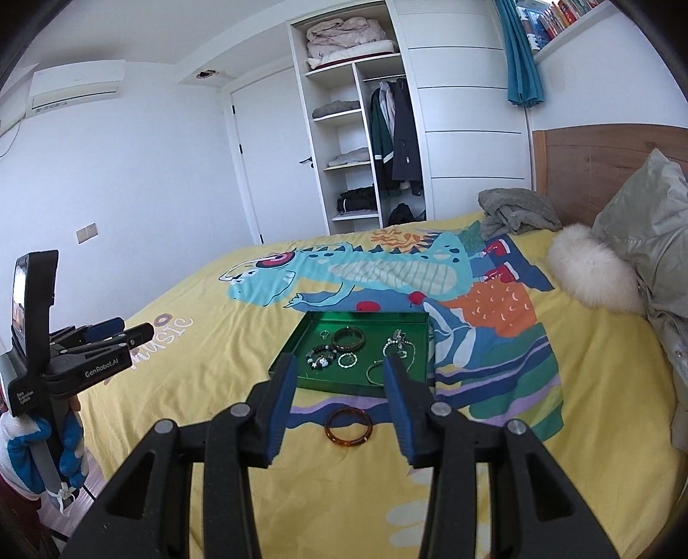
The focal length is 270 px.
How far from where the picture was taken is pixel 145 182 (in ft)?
4.973

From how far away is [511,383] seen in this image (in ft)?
1.184

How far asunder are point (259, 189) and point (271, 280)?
1.924m

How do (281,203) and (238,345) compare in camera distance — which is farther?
(281,203)

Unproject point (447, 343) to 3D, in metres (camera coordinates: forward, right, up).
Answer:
(0.505, 0.220, -0.111)

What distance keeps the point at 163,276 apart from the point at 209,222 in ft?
2.340

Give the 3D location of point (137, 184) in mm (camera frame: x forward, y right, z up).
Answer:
(1445, -1548, 802)

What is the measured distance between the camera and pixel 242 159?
2392 mm

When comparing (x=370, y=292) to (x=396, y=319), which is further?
(x=370, y=292)

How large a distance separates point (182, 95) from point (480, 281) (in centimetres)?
275.9

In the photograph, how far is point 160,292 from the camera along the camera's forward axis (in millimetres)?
1740

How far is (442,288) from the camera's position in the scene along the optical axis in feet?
2.261

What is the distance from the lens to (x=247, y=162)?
2397 millimetres

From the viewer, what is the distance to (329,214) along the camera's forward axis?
1855mm

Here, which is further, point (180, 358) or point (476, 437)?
point (180, 358)

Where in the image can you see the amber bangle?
[348, 427]

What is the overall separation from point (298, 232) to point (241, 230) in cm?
64.5

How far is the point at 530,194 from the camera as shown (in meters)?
0.816
